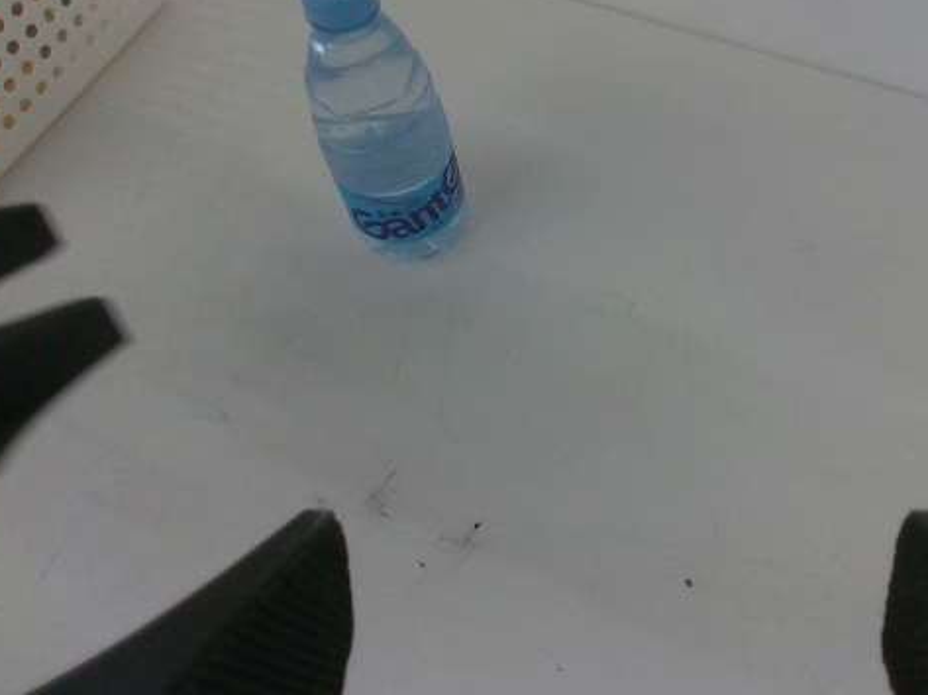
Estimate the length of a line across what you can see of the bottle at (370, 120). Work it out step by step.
Physical size ≈ 6.3 cm
Edges: (316, 136), (440, 101)
Size in pixels = √((440 - 316)² + (136 - 101)²) = 129 px
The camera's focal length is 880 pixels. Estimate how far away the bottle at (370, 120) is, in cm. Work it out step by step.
Depth = focal length · physical size / size in pixels = 880 · 6.3 / 129 = 43.0 cm
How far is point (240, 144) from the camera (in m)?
0.561
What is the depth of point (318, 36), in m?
0.395
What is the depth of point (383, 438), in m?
0.446
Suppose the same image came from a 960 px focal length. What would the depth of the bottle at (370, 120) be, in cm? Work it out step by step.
Depth = focal length · physical size / size in pixels = 960 · 6.3 / 129 = 46.9 cm
